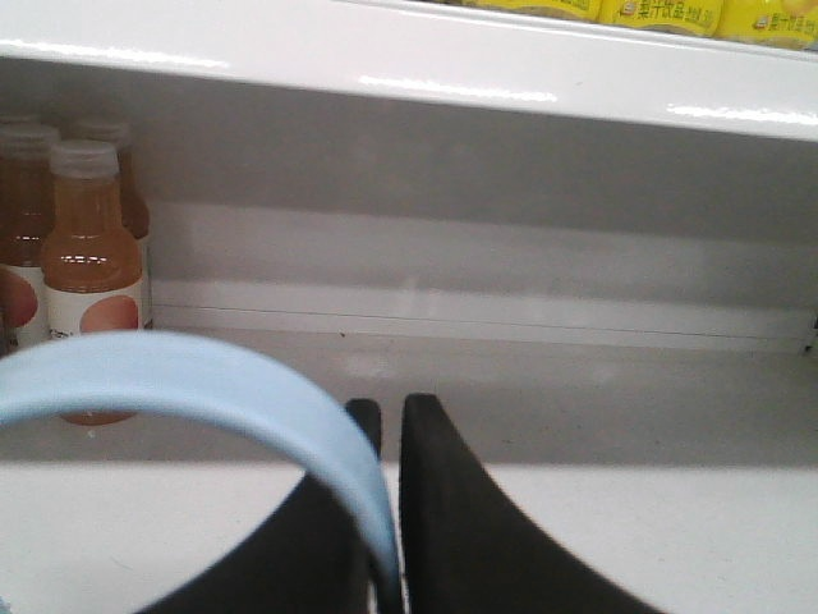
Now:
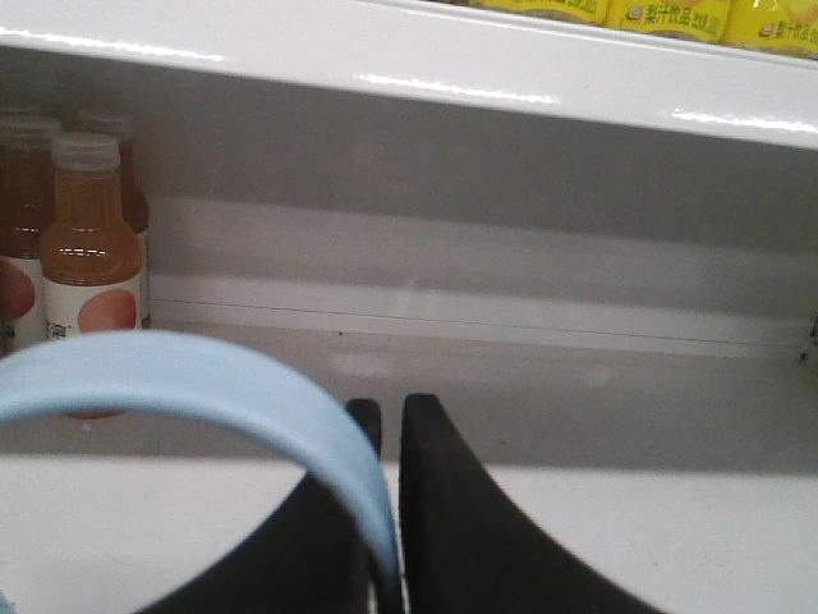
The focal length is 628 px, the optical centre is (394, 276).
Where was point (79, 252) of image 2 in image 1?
[80, 259]
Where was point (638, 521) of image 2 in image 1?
[644, 517]
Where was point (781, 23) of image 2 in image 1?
[775, 15]
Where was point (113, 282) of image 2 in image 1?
[114, 288]
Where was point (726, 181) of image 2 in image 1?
[726, 174]
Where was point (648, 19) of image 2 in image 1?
[642, 14]
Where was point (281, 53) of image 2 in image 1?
[274, 56]
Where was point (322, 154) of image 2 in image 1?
[320, 156]
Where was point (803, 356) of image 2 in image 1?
[807, 348]
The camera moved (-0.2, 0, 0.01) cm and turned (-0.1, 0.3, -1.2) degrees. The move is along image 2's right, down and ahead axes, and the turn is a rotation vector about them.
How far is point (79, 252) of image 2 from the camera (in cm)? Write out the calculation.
Same point in image 1: (80, 259)
Lens distortion: small
Without the rotation = (80, 259) rotated by (0.1, -0.3, 1.2) degrees = (76, 251)
Shift in x = 76 - 79 = -3 px, too small to triangulate
Depth ≈ 41.8 cm
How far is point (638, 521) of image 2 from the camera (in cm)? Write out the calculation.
Same point in image 1: (644, 517)
Lens distortion: small
Without the rotation = (644, 517) rotated by (0.1, -0.3, 1.2) degrees = (635, 520)
Shift in x = 635 - 638 = -3 px, too small to triangulate
Depth ≈ 43.6 cm
